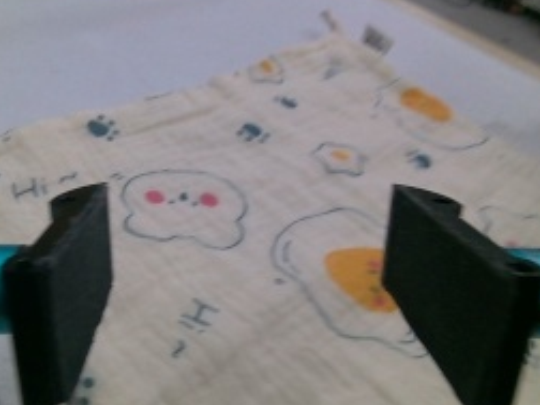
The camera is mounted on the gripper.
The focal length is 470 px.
The surface at <241, 241> is at a depth of 20 centimeters.
Of the two, the cloth at pixel <286, 204> and the surface at <333, 20>, the farther is the surface at <333, 20>.
The actual distance between the surface at <241, 241> and the cloth at pixel <286, 204> is close to 4 centimeters.
For the surface at <523, 106> versus the surface at <253, 127>, closer to the camera is the surface at <253, 127>.
The surface at <455, 114> is more remote from the camera than the surface at <466, 331> by 26 centimeters.
The depth of the surface at <515, 28> is 285 centimeters.
